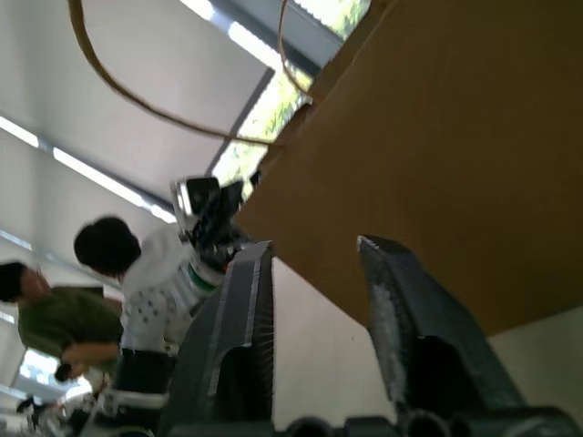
pixel (516,421) camera distance	0.047 m
lens-to-pixel (384,53) distance	0.134 m
distance from camera to pixel (453,100)	0.134 m
pixel (165,337) depth estimate	0.353 m
closer: pixel (543,349) or pixel (415,95)	pixel (415,95)
